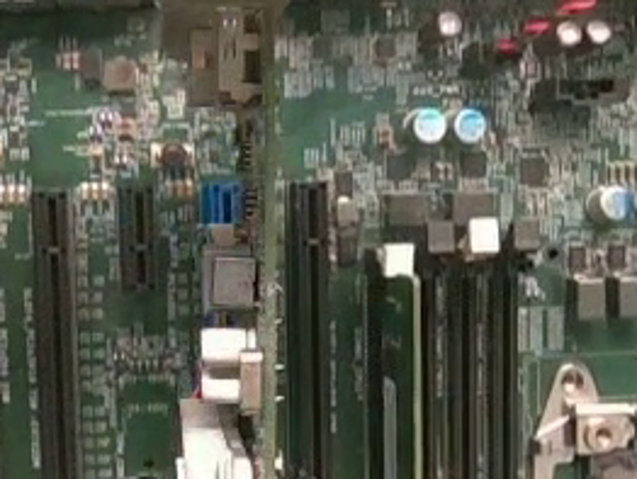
**Question:** Find the depth of the motherboard at x=96, y=151. Measure in cm.
**Answer:** About 22.7 cm

**Question:** Need depth of the spot at x=553, y=222 from the camera. Measure in cm.
**Answer:** About 25.1 cm

**Question:** From the motherboard at x=96, y=151, how far is the spot at x=567, y=205? Measure in cm.
**Answer:** About 11.8 cm

**Question:** From where this photo was taken, how far away is the spot at x=506, y=156? Measure in cm.
**Answer:** About 24.7 cm

**Question:** Tell me the distance from the viewpoint to the spot at x=567, y=205. Measure in cm.
**Answer:** About 25.1 cm

**Question:** I want to know how far the spot at x=30, y=156 is from the spot at x=531, y=273. Measure in cm.
**Answer:** About 12.8 cm

**Question:** What is the distance between the camera and the spot at x=132, y=458? Measure in cm.
**Answer:** About 23.4 cm

**Question:** From the spot at x=397, y=239, how far is the spot at x=132, y=458? Measure in cm.
**Answer:** About 8.5 cm

